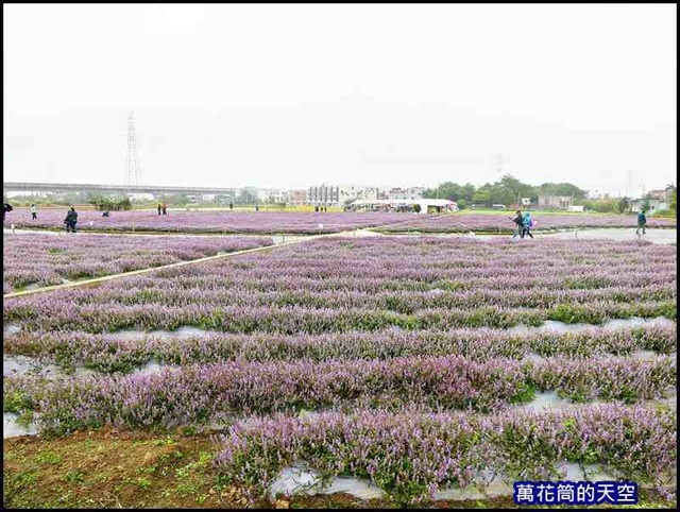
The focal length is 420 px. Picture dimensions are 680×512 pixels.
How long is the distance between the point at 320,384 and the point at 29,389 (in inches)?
122

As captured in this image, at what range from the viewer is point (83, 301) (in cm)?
845

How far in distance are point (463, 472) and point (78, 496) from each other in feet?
8.72

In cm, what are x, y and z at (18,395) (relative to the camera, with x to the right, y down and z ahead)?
(-330, 144, 436)

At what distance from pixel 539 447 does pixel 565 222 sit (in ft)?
165

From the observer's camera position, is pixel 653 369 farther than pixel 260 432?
Yes

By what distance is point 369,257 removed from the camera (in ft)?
50.0

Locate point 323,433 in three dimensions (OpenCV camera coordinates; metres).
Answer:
(-0.13, 1.41, 3.35)

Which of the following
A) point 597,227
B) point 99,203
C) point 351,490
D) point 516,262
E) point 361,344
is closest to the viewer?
point 351,490

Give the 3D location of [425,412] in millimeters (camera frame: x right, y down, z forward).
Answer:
(765, 1402, 3791)

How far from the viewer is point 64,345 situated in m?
5.79

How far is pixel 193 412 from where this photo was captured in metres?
3.90

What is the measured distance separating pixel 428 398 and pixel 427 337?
73.2 inches

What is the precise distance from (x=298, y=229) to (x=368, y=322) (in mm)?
26017

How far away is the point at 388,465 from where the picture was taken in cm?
304

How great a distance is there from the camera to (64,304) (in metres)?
7.76

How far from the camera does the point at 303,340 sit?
578cm

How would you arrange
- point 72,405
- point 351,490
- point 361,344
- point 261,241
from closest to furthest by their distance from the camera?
point 351,490 < point 72,405 < point 361,344 < point 261,241

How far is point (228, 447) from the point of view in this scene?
318cm

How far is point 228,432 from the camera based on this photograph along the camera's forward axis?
374 cm

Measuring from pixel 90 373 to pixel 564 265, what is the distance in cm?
1347

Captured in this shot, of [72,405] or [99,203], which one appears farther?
[99,203]

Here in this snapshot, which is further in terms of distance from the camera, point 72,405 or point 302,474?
point 72,405
